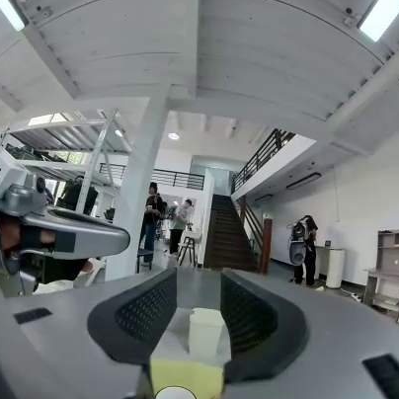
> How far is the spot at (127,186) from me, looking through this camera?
1.40 m
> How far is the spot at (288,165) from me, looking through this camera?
2.84 m
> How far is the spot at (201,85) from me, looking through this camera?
1.67 m
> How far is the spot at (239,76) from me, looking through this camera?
1.46 m
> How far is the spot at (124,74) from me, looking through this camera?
1.53 m
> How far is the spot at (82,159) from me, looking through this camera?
5.59 m
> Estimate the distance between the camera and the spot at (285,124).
1.79 m
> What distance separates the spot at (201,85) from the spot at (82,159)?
6.55 m
